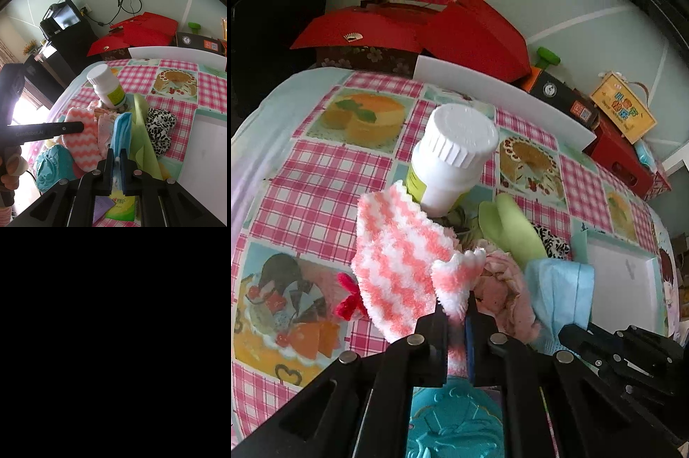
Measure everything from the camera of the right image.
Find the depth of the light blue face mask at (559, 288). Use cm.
Around 15.2 cm
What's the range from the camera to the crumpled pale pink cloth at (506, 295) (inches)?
Around 5.6 in
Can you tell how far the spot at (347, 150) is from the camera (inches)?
Around 8.0 in
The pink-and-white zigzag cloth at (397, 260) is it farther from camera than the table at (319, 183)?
No
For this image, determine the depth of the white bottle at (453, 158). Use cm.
Around 13.4 cm
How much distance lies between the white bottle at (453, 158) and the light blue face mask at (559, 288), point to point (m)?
Around 0.123 m
